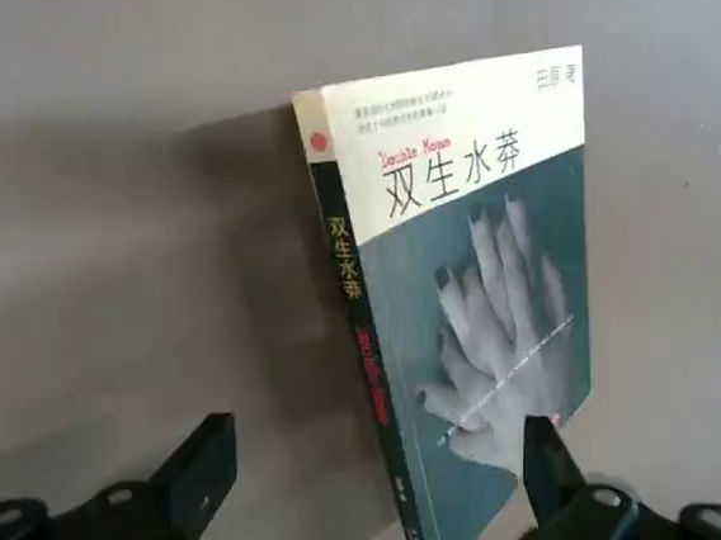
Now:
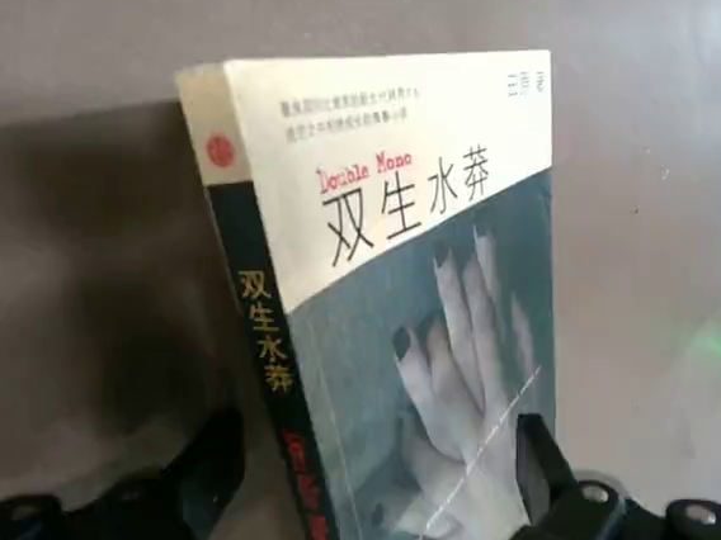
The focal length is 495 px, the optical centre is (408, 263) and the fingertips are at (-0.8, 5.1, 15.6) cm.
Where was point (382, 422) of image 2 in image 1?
[425, 331]
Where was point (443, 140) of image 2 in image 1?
[477, 126]
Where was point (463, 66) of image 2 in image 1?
[495, 68]
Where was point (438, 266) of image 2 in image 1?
[473, 223]
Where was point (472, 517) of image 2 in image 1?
[501, 422]
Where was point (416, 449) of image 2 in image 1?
[453, 359]
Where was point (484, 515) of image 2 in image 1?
[511, 422]
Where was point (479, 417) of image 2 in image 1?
[510, 346]
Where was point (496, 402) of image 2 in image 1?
[527, 338]
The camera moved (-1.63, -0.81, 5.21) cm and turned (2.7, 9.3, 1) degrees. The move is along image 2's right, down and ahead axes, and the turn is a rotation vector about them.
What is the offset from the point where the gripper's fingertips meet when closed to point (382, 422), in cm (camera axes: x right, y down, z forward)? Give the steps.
Match in image 1: (425, 331)
Lens distortion: small
With the camera's turn undone = (425, 331) rotated by (-2.7, -9.3, -1) degrees = (346, 356)
Disparity in y = 356 - 422 = -66 px
Pixels from centre = 356 - 263 = 93 px
Depth = (focal length · move down - pixels from centre · move ahead) / disparity = (495 · (-0.81) - 93 · 5.21) / (-66) = (-400.95 - 484.53) / (-66) = -885.48 / (-66) = 13.4 cm
Right of the camera = (x - centre x) · depth / focal length = (382 - 408) · 13.4 / 495 = -0.7 cm
Down from the camera = (y - centre y) · depth / focal length = (422 - 263) · 13.4 / 495 = 4.3 cm
Offset = (right, down, depth) - fingertips = (-0.7, 4.3, 13.4) - (-0.8, 5.1, 15.6) = (0.1, -0.8, -2.2) cm
Between the fingers? yes
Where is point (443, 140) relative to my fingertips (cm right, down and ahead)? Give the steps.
Match in image 1: (477, 126)
Lens distortion: small
With the camera's turn undone = (477, 126) rotated by (-2.7, -9.3, -1) degrees = (394, 151)
Disparity in x = 394 - 443 = -49 px
Pixels from centre = 394 - 408 = -14 px
Depth = (focal length · move right - pixels from centre · move ahead) / disparity = (495 · (-1.63) - (-14) · 5.21) / (-49) = (-806.85 - (-72.94)) / (-49) = -733.91 / (-49) = 15.0 cm
Right of the camera = (x - centre x) · depth / focal length = (443 - 408) · 15.0 / 495 = 1.1 cm
Down from the camera = (y - centre y) · depth / focal length = (140 - 263) · 15.0 / 495 = -3.7 cm
Offset = (right, down, depth) - fingertips = (1.1, -3.7, 15.0) - (-0.8, 5.1, 15.6) = (1.9, -8.8, -0.6) cm
Between the fingers? no
